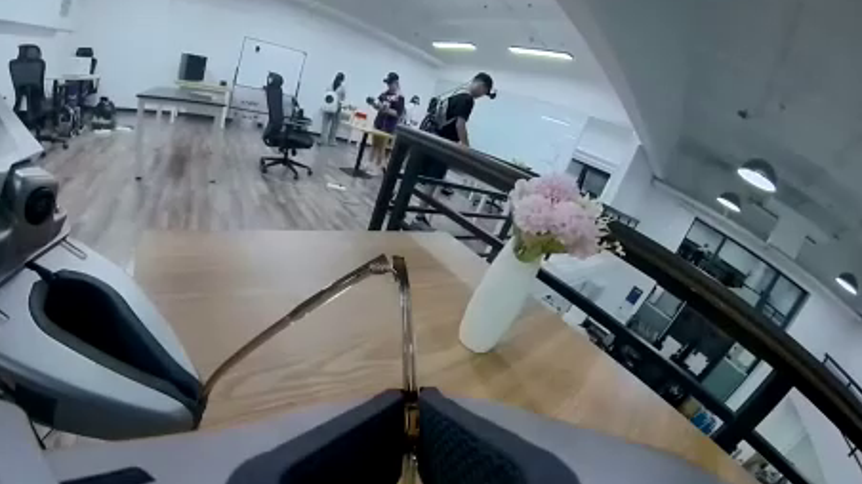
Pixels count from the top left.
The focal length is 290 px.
Question: Any idea how wide the vase is?
Answer: About 7cm

Question: Checking: how far is the vase from my camera right now?
Answer: About 40cm

